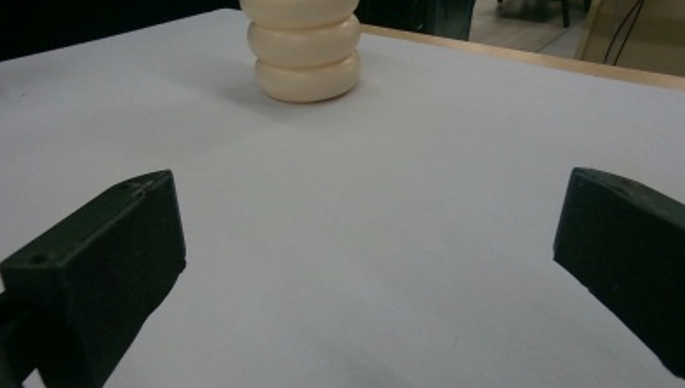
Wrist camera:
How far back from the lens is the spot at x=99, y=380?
The spot at x=99, y=380 sits about 6.2 cm away.

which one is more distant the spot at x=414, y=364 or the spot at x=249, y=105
Looks like the spot at x=249, y=105.

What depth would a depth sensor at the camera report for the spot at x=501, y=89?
34.6 cm or so.

